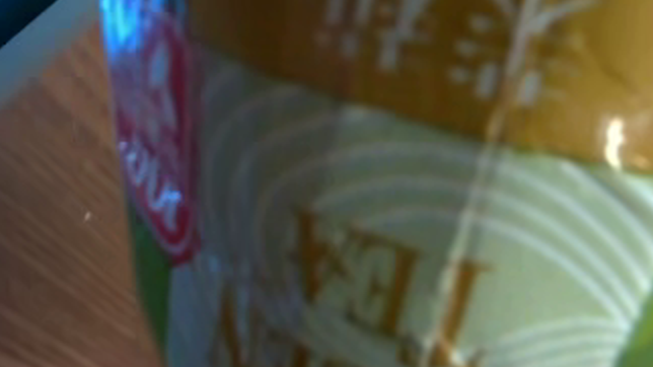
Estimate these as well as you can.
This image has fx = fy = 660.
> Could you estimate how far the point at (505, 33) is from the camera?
Somewhere near 5.0 centimetres.
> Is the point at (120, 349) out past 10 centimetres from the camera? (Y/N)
Y
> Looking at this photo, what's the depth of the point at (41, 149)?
It's about 18.2 centimetres away.
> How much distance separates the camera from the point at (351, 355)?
Roughly 6.3 centimetres.
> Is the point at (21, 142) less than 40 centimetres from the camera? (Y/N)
Y
